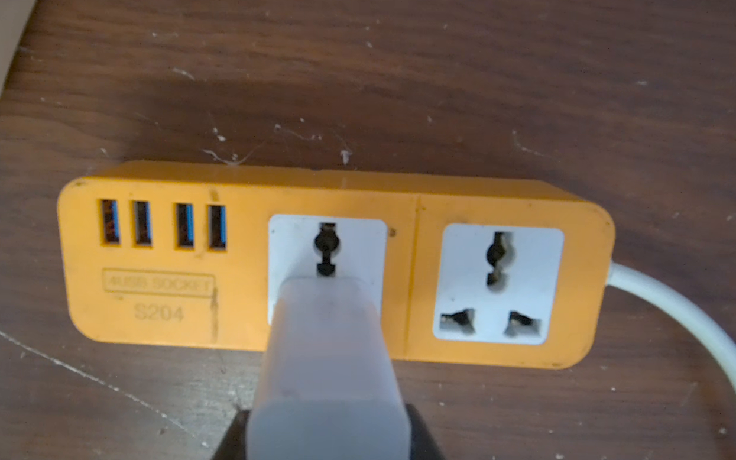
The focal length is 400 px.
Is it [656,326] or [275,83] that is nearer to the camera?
[275,83]

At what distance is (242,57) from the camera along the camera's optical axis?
0.415 ft

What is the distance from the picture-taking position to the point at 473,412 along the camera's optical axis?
16.8cm

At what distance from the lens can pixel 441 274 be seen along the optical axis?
0.118 metres

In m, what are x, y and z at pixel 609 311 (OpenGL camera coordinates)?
(0.087, -0.027, -0.161)

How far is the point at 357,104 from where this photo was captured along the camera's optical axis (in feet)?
0.440

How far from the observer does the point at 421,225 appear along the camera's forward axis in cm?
11.4

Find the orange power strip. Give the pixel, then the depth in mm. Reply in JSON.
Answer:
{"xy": [169, 304], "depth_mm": 113}

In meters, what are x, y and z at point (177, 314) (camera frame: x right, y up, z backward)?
(-0.058, -0.024, -0.114)

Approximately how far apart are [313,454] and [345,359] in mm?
17

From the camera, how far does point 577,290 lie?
0.124m

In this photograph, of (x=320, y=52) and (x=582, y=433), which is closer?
(x=320, y=52)

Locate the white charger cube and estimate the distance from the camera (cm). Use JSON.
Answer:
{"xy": [326, 372], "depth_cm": 7.4}

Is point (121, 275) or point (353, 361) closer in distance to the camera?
point (353, 361)

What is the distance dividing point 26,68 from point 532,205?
168 mm

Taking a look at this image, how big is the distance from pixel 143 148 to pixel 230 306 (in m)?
0.064

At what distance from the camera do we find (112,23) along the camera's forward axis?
11.9 centimetres

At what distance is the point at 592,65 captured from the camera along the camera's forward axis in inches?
5.46

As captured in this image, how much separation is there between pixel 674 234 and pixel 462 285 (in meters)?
0.089
